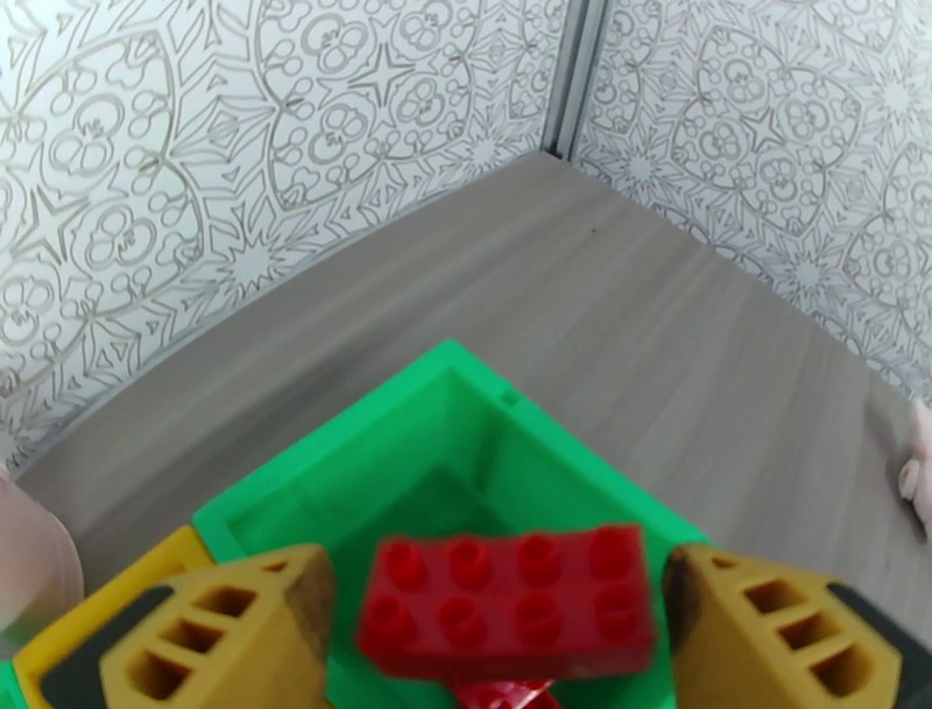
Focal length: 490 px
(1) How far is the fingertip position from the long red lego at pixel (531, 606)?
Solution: 9 mm.
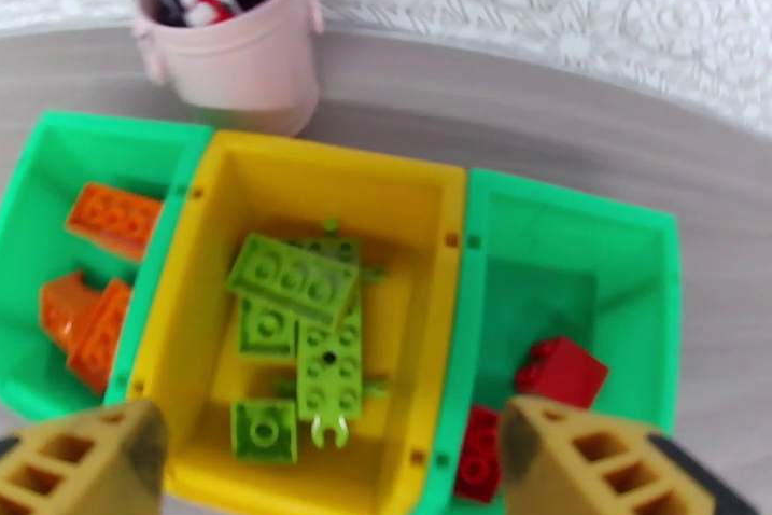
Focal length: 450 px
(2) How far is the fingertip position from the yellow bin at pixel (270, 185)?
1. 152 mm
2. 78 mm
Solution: 1.
